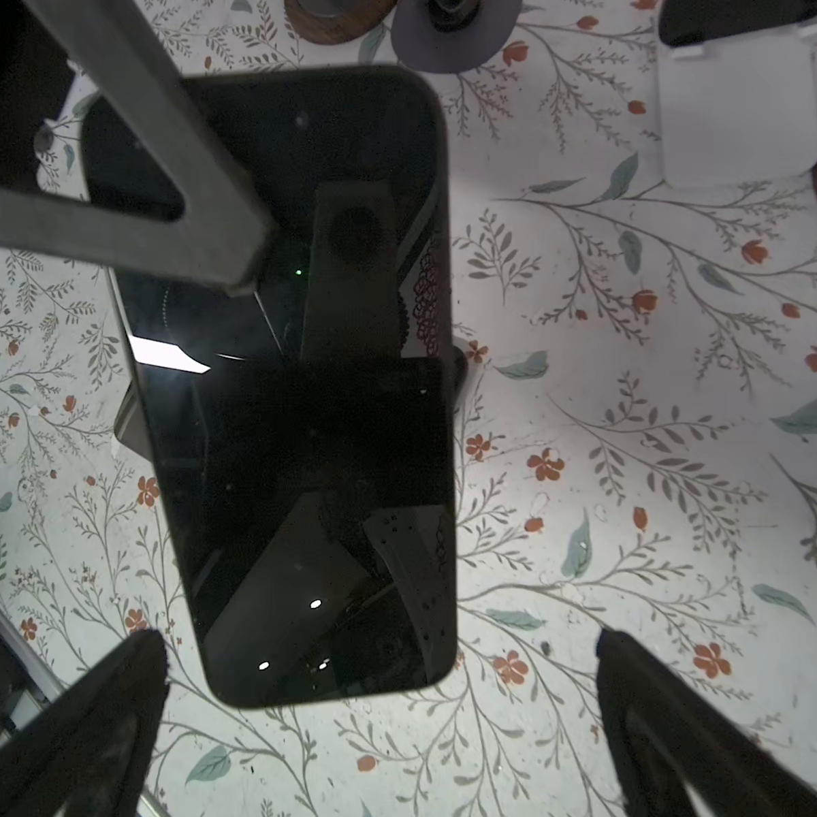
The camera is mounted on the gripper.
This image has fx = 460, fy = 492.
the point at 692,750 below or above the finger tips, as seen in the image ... below
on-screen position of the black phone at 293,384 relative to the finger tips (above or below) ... above
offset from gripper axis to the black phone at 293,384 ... left: 18 mm and up: 45 mm
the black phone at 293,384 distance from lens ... 100 mm
